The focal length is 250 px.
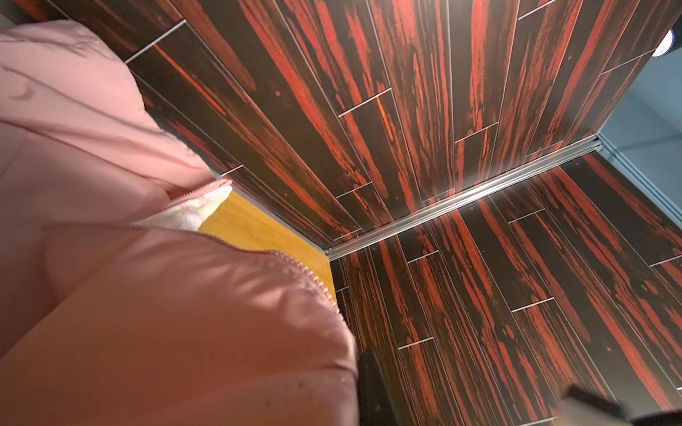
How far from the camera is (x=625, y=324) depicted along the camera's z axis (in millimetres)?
568

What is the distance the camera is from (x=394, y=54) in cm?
42.2

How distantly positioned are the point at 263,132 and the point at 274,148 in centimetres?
4.3

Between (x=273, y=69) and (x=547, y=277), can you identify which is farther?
(x=547, y=277)

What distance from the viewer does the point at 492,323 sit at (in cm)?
67.8

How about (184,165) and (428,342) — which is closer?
(184,165)

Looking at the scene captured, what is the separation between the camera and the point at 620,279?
60.4 cm

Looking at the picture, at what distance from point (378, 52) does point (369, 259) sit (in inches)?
25.31

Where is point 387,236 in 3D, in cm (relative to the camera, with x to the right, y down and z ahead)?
(17.4, 8.1, 91.7)

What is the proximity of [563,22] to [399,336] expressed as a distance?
774mm

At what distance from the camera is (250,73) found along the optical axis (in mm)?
407

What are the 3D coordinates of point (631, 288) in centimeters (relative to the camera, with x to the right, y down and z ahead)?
(72.2, 17.6, 58.8)

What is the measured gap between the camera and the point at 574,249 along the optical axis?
0.669 m

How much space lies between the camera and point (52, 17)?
1.059 ft

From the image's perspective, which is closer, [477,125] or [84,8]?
[84,8]

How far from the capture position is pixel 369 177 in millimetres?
665

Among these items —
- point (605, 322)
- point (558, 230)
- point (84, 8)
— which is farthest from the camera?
point (558, 230)

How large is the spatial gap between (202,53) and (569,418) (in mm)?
518

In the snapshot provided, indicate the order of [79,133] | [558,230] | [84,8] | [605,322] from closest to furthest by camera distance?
[79,133] < [84,8] < [605,322] < [558,230]

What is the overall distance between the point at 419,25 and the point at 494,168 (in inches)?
21.06

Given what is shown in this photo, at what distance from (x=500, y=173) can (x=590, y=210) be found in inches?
9.99

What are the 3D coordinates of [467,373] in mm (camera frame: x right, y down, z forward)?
(341, 405, 656)

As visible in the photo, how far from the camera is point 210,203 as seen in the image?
1.177 feet
